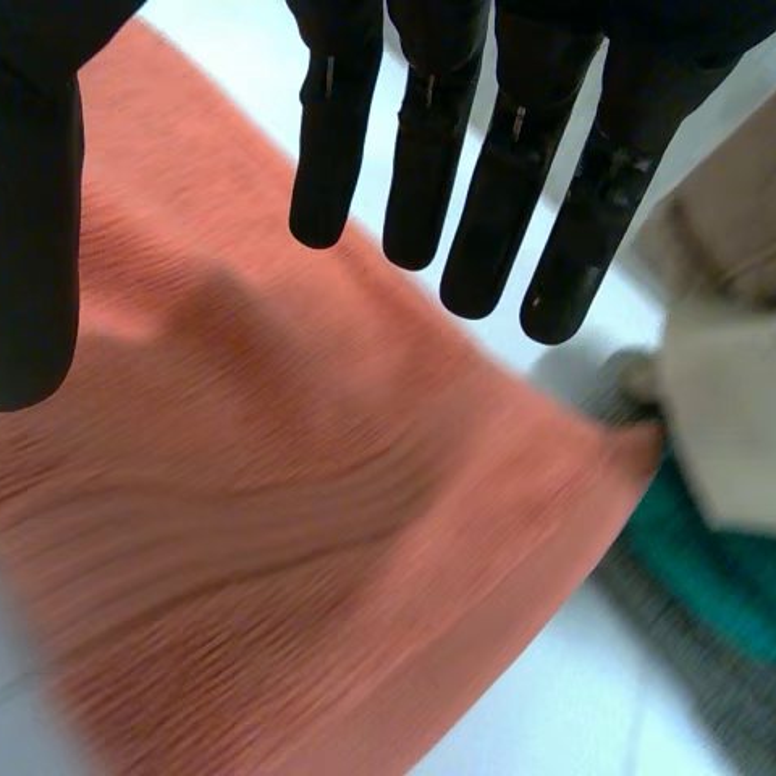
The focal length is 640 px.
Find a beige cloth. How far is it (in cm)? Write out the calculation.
Pixel: (749, 243)
Endpoints: (745, 122), (745, 531)
Span in the image = 531 - 122 = 409 px
Real span ≈ 10.6 cm
Distance from the camera = focal length * real span / span in the image = 640 * 10.6 / 409 = 16.6 cm
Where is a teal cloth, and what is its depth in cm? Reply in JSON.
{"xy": [775, 597], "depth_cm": 17.7}
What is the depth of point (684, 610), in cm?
20.9
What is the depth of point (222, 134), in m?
0.30
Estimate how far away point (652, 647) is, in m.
0.23
